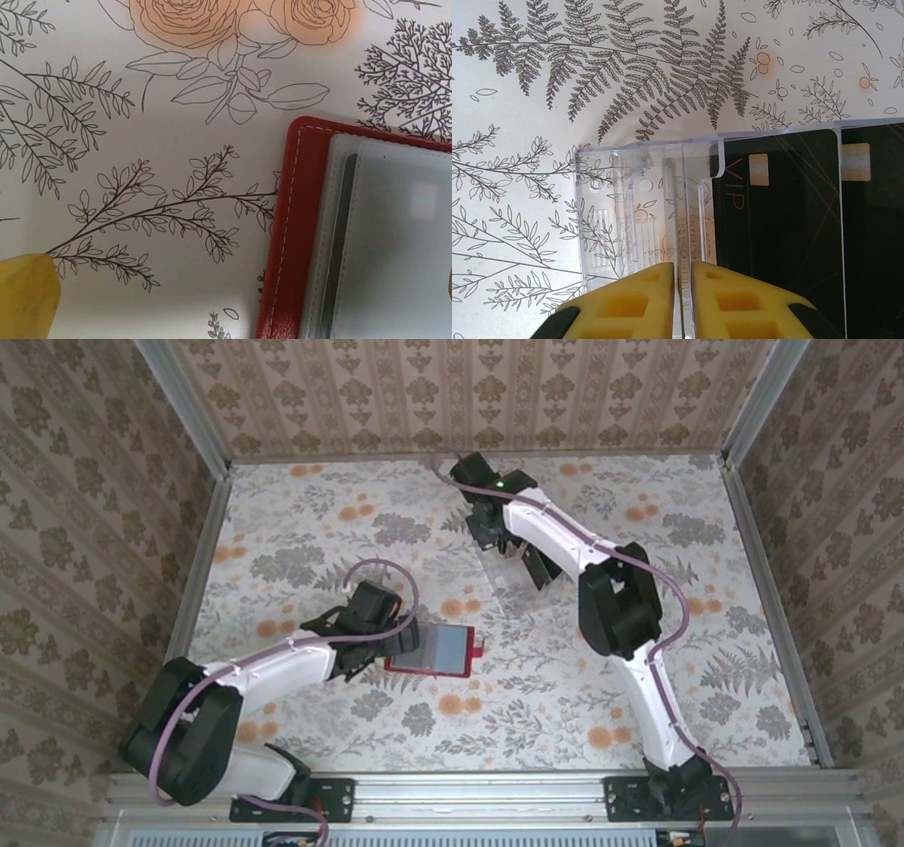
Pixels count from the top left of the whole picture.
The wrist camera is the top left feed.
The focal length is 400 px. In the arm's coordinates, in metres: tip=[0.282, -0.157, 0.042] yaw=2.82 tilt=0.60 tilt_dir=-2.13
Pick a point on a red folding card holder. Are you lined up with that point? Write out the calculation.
Red folding card holder: at (279, 266)
Where the gripper would land if lowered vertically: (239, 247)
Error right in the image: about 0.013 m
Error up in the image: about -0.006 m
Image right, in the arm's axes = (cos(yaw), sin(yaw)) = (cos(2.82), sin(2.82)) = (-0.949, 0.316)
Image up, in the arm's axes = (-sin(yaw), cos(yaw)) = (-0.316, -0.949)
Move = error right * image right + error up * image up = 0.013 * (-0.949, 0.316) + (-0.006) * (-0.316, -0.949) = (-0.010, 0.010) m
New position = tip + move = (0.282, -0.157) + (-0.010, 0.010) = (0.272, -0.147) m
Length of the move = sqrt((-0.010)^2 + 0.010^2) = 0.014 m
Lined up (within 0.02 m)? 0.014 < 0.02, so yes
